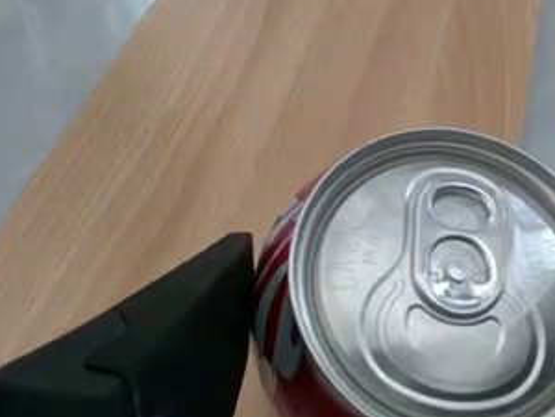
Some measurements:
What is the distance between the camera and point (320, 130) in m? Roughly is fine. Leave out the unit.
0.27
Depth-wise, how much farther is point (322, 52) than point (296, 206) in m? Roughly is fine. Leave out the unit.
0.19
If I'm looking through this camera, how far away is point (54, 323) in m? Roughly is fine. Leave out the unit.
0.23
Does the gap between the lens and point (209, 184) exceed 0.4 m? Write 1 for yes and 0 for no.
0
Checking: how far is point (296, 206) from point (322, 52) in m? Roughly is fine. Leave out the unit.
0.21
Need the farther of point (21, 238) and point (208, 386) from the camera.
point (21, 238)
